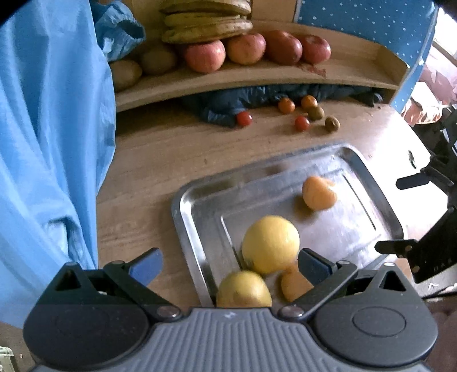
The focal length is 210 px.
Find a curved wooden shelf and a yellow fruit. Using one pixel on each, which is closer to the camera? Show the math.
Curved wooden shelf: at (257, 80), depth ≈ 28.8 cm
Yellow fruit: at (270, 243), depth ≈ 18.4 cm
Comparison: 18.4 < 28.8
Closer: yellow fruit
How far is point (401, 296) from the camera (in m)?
0.056
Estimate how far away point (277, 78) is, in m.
0.294
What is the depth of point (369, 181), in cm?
27.8
